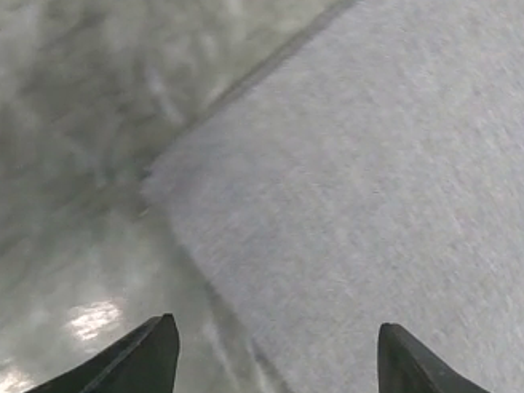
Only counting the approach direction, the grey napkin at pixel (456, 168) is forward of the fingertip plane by 13.8 cm.
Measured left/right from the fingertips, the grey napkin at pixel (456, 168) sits 7.7 cm to the right.
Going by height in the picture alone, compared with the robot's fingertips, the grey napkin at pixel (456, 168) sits higher.
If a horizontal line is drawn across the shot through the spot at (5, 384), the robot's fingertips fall above it.
